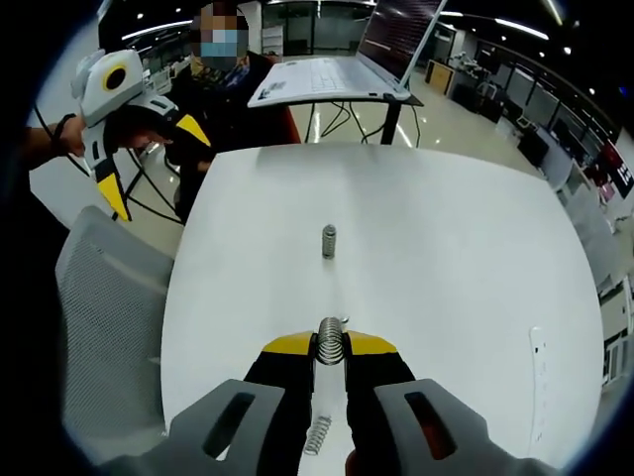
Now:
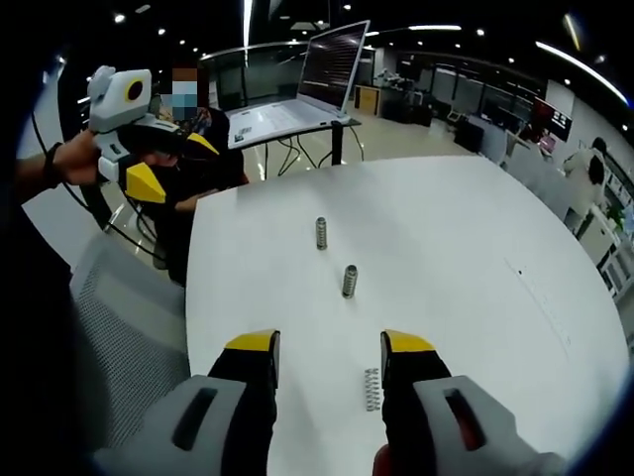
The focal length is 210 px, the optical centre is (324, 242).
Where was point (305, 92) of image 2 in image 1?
[364, 52]
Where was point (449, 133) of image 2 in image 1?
[514, 137]
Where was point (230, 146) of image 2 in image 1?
[250, 104]
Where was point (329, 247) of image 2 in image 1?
[336, 258]
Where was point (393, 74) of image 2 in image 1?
[471, 60]
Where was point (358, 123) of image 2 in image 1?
[419, 103]
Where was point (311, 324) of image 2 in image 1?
hidden
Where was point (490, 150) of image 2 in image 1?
[551, 169]
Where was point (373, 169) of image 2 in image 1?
[423, 159]
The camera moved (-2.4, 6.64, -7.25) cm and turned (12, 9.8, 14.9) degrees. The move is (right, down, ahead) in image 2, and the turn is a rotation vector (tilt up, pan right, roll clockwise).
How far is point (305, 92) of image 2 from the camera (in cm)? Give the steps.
Match in image 1: (364, 52)
Lens distortion: too large to triangulate
Estimated depth ≈ 53.0 cm
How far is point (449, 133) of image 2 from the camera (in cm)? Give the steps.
Match in image 1: (514, 137)
Lens distortion: too large to triangulate
Estimated depth ≈ 384.8 cm
